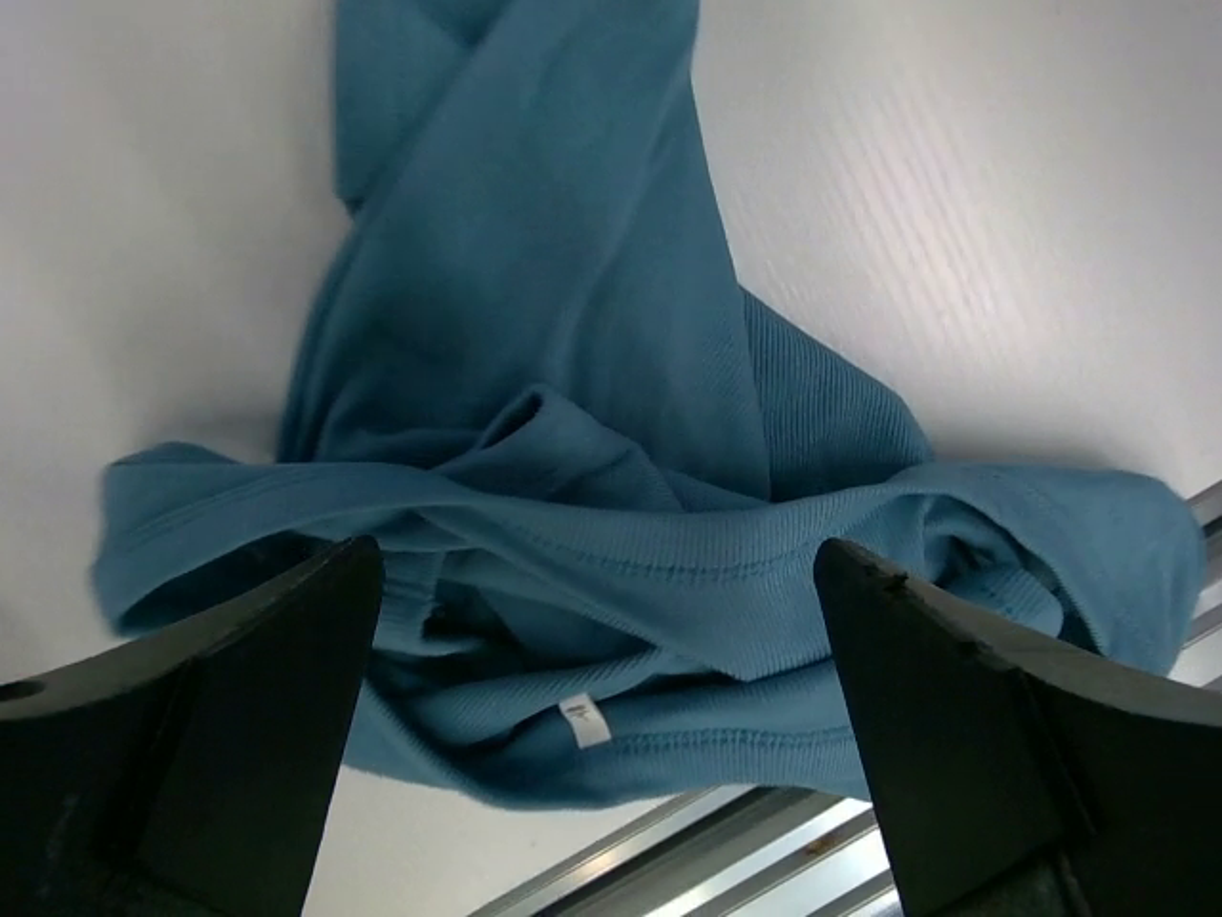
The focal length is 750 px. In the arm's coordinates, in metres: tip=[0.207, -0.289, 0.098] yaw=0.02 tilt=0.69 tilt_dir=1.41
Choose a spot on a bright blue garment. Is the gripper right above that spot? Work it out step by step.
Bright blue garment: at (600, 463)
Going straight down, the gripper lands at: (588, 525)
Offset right in the image: about 0.005 m
Offset up in the image: about 0.012 m
Image right, in the arm's axes = (cos(yaw), sin(yaw)) = (cos(0.02), sin(0.02)) = (1.000, 0.020)
Image up, in the arm's axes = (-sin(yaw), cos(yaw)) = (-0.020, 1.000)
Move = offset right * image right + offset up * image up = 0.005 * (1.000, 0.020) + 0.012 * (-0.020, 1.000) = (0.005, 0.012) m
Goal = tip + move = (0.207, -0.289) + (0.005, 0.012) = (0.212, -0.277) m
Length of the move = sqrt(0.005^2 + 0.012^2) = 0.013 m
Lined up (within 0.02 m)? 0.013 < 0.02, so yes
